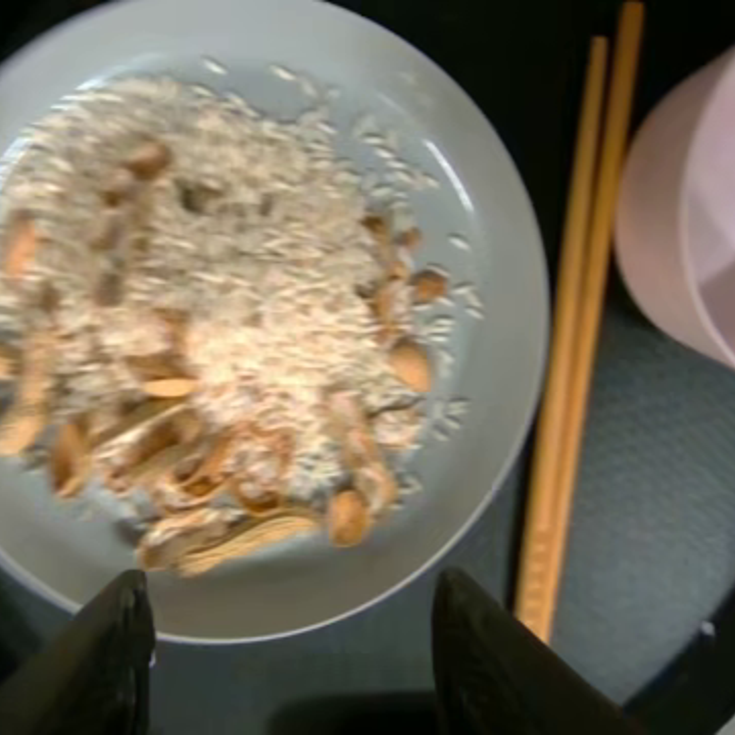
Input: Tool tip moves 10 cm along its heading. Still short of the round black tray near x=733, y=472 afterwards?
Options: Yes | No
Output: Yes
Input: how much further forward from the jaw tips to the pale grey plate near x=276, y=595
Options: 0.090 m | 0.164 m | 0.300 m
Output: 0.090 m
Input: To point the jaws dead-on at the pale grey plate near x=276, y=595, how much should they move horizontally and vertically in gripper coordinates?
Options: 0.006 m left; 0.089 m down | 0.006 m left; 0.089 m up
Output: 0.006 m left; 0.089 m down
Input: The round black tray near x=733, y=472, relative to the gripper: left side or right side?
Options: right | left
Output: right
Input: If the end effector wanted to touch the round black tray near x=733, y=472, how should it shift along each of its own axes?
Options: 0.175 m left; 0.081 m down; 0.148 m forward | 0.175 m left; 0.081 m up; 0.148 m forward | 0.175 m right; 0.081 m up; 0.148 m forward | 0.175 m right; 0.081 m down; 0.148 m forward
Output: 0.175 m right; 0.081 m down; 0.148 m forward
